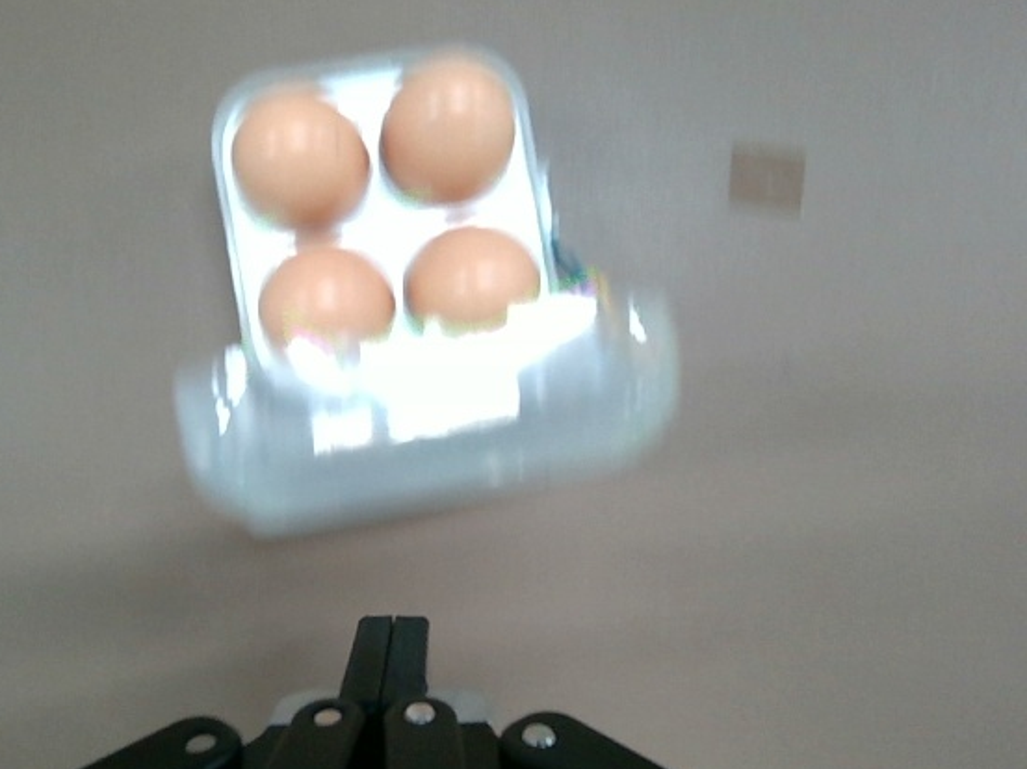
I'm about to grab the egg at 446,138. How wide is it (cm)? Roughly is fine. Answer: 4cm
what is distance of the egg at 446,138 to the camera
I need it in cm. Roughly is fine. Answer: 21cm
